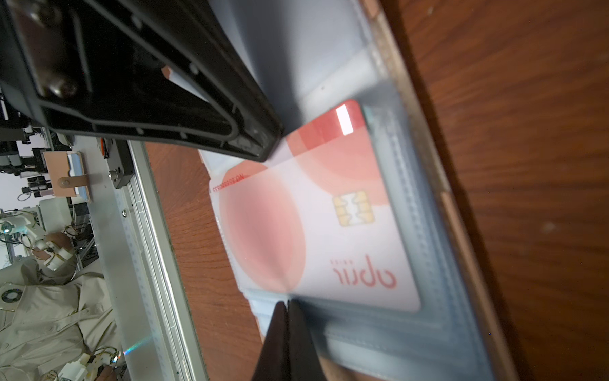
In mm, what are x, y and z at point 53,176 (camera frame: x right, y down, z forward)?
(-554, -29, 469)

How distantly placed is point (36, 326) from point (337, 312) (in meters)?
1.191

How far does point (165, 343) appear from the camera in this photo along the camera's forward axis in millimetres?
259

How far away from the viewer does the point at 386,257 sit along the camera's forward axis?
0.070m

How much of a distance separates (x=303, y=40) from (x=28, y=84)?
0.288 ft

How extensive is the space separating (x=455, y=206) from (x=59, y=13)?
113mm

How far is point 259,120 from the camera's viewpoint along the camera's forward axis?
0.249 feet

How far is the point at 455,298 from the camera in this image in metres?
0.062

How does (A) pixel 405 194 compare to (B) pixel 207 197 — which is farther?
(B) pixel 207 197

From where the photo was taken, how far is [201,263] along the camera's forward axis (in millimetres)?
167

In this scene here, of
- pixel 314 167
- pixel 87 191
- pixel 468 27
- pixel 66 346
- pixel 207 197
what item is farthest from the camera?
pixel 66 346

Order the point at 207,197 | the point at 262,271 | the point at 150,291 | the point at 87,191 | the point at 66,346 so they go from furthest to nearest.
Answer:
the point at 66,346
the point at 87,191
the point at 150,291
the point at 207,197
the point at 262,271

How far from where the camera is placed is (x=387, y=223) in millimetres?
68

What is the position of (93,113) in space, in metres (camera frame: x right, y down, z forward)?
(-0.074, -0.025, 0.075)

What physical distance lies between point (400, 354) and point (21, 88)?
5.71 inches

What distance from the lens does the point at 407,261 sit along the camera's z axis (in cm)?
6.7

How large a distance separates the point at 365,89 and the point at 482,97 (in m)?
0.026

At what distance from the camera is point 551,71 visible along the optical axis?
0.145 ft

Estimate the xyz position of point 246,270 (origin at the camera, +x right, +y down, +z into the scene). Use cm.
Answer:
(-3.1, 3.9, 12.1)

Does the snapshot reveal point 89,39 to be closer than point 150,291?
Yes

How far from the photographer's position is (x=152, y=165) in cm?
19.6

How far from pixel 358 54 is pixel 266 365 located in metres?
0.084

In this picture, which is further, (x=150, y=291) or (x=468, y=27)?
(x=150, y=291)
